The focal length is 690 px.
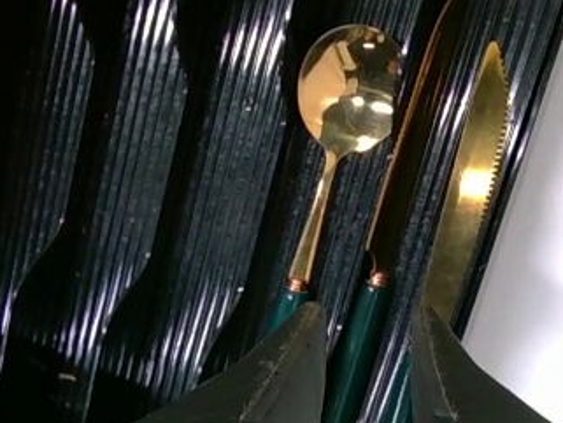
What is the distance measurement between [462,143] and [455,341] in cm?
13.9

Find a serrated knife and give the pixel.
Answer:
(474, 185)

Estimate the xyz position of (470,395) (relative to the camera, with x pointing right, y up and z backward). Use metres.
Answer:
(0.025, -0.025, -0.089)

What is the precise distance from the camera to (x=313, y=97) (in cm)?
24.4

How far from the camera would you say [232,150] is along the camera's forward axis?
280mm

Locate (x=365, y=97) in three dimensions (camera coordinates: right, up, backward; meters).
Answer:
(0.028, 0.038, -0.229)

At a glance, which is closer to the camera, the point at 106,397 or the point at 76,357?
the point at 106,397

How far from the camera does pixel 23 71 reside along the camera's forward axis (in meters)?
0.308

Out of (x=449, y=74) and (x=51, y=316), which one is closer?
(x=449, y=74)

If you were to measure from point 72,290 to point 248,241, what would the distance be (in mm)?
86

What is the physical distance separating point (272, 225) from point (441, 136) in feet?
0.246

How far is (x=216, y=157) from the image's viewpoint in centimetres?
28.2

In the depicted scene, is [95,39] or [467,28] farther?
[95,39]

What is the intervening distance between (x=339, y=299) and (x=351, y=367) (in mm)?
26

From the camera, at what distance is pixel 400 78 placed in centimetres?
22.3

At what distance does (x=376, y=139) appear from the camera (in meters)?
0.241

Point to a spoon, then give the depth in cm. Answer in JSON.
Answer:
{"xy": [346, 99], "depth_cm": 23.3}

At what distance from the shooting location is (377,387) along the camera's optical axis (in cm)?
26.5

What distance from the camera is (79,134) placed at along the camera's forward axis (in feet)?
0.967

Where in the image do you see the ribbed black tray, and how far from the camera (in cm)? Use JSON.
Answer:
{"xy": [81, 79], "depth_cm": 29.9}
